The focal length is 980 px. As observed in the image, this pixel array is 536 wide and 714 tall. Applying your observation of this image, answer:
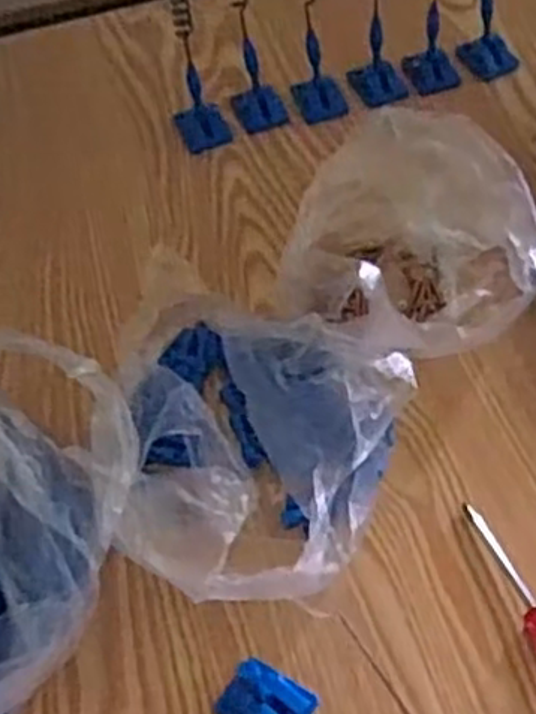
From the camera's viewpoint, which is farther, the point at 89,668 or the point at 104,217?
the point at 104,217

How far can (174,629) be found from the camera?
52.2 centimetres

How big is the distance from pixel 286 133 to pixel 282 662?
426 mm

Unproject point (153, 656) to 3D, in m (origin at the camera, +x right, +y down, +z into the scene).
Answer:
(-0.061, 0.160, 0.515)

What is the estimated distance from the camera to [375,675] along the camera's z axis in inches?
19.23

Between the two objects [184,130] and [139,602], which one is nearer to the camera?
[139,602]

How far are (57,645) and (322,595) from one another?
0.427 feet

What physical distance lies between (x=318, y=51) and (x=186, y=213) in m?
0.17

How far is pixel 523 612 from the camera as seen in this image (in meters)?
0.50

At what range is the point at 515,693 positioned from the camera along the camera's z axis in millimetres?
474

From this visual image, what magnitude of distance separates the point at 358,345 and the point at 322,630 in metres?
0.17

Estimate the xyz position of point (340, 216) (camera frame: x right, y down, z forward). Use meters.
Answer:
(0.050, -0.093, 0.674)

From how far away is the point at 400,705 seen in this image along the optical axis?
18.79 inches

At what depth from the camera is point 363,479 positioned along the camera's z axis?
537 millimetres

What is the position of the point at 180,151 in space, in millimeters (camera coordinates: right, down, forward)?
(-64, -152, 773)

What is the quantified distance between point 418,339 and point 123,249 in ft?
0.76

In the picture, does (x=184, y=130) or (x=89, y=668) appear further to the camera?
(x=184, y=130)

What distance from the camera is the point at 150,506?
0.51 meters

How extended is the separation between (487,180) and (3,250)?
342 mm

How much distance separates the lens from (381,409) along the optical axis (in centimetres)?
54.9

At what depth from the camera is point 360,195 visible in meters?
0.67
